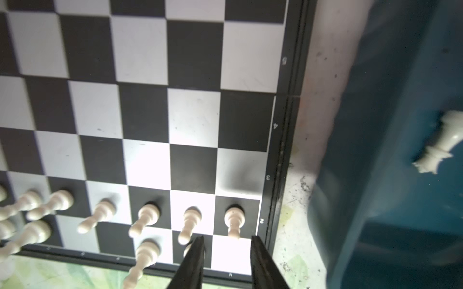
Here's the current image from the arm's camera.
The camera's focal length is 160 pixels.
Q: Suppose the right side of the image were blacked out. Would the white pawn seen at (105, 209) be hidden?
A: no
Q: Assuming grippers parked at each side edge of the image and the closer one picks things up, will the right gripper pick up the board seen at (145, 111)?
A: no
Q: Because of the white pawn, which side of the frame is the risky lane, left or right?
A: left
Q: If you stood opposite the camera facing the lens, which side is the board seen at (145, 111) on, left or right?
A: right
